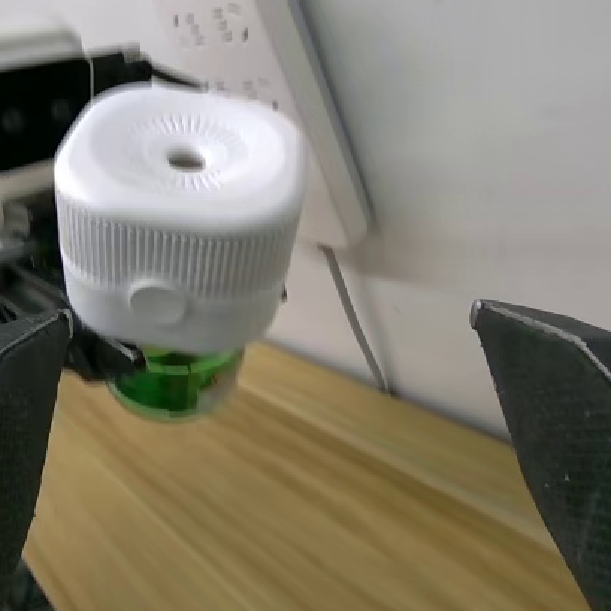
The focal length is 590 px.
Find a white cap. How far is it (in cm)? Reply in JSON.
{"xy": [180, 184], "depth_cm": 11.4}
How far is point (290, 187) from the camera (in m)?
0.115
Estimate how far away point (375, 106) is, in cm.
30.3
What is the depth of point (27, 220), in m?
0.211
